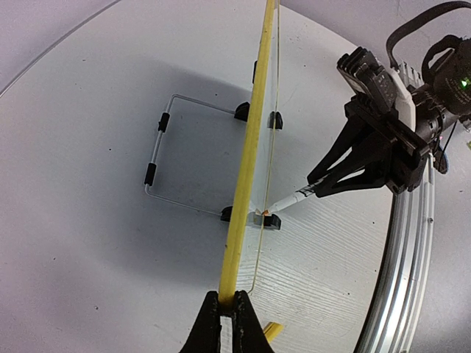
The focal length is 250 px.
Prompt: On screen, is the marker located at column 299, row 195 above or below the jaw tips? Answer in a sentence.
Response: The marker located at column 299, row 195 appears above the jaw tips in the image.

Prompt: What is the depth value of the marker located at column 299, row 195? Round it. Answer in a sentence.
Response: The marker located at column 299, row 195 sits about 23 centimeters away.

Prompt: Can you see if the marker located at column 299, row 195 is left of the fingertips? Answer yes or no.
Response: No

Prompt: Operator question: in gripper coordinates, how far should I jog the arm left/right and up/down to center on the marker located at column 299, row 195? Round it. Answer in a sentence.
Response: Move the gripper 7 centimeters right and 3 centimeters down.

